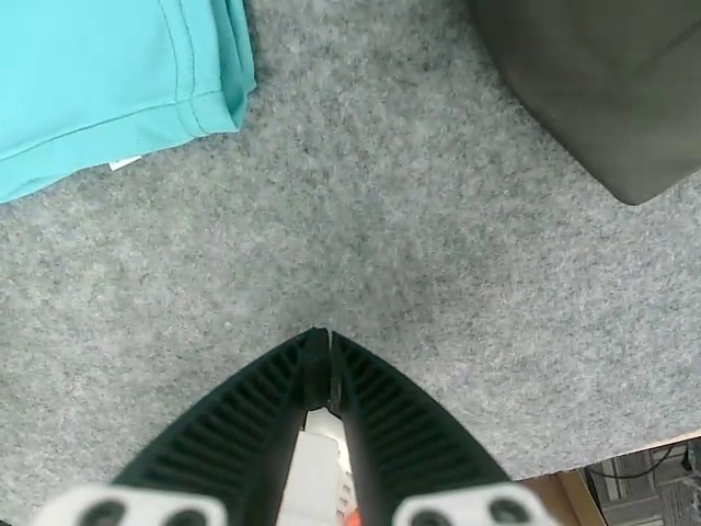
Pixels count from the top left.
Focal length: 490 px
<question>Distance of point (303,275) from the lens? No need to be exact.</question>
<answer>By my estimate, point (303,275) is 22 cm from the camera.</answer>
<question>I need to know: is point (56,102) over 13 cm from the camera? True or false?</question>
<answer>True</answer>
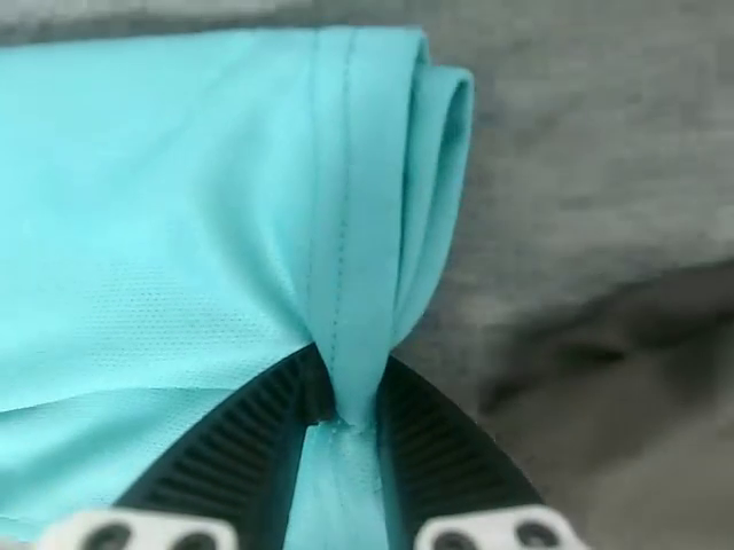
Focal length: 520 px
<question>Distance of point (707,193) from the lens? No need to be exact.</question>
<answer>By my estimate, point (707,193) is 12 cm from the camera.</answer>
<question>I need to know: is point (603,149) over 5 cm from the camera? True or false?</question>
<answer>True</answer>
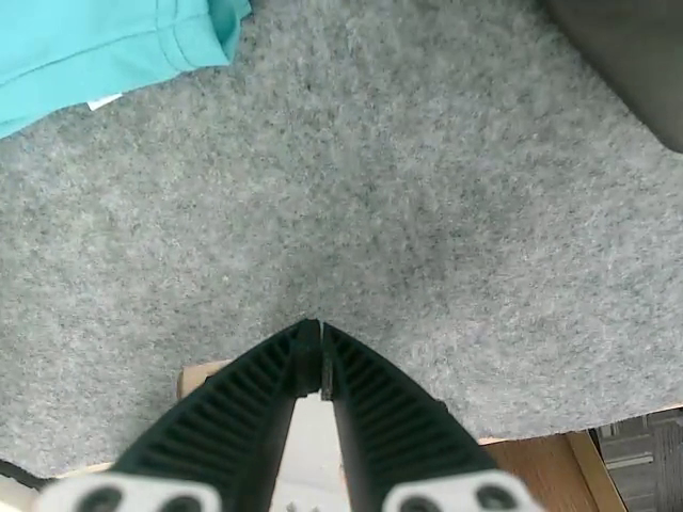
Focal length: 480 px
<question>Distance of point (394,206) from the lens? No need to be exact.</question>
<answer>By my estimate, point (394,206) is 19 cm from the camera.</answer>
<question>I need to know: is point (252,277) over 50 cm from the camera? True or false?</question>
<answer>False</answer>
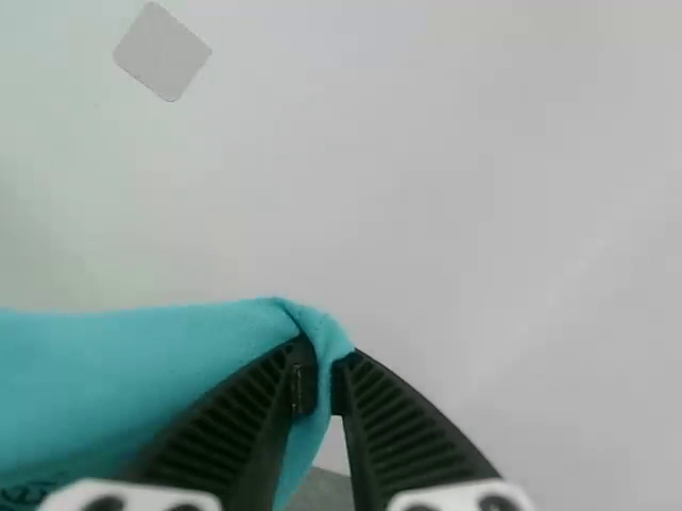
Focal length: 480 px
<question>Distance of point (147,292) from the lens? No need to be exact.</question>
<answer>By my estimate, point (147,292) is 49 cm from the camera.</answer>
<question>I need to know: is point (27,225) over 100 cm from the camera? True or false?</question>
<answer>False</answer>
